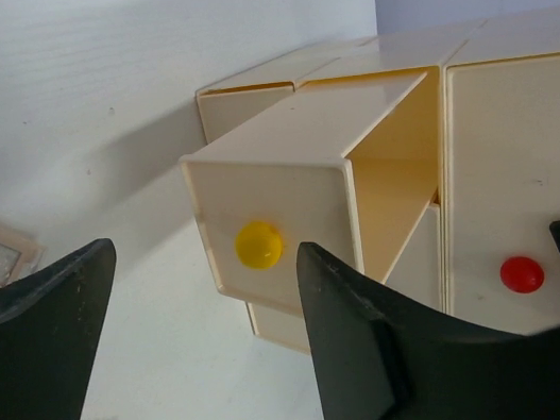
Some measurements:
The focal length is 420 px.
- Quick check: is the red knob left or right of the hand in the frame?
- Right
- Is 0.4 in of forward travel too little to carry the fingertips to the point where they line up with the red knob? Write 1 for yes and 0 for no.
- 1
